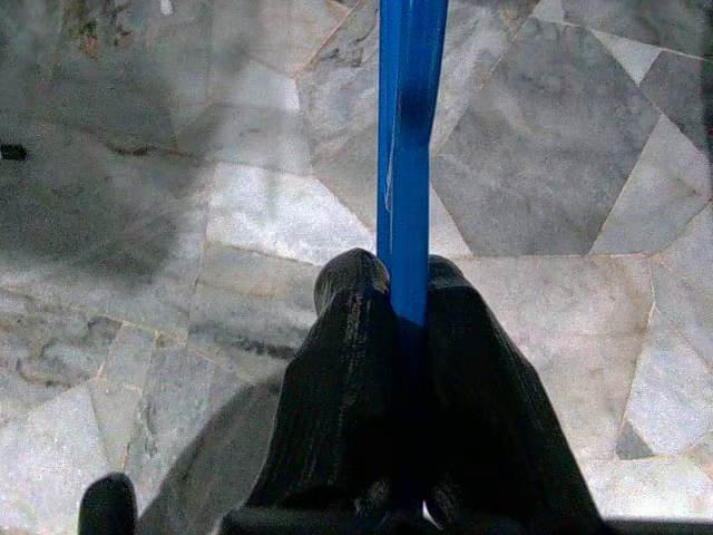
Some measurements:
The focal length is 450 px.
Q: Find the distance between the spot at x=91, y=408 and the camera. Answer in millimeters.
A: 660 millimeters
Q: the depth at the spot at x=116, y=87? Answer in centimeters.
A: 83 centimeters
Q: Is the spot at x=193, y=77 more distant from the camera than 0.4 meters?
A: yes
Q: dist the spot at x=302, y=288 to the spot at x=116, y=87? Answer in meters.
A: 0.52 meters
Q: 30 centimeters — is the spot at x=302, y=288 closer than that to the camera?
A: no
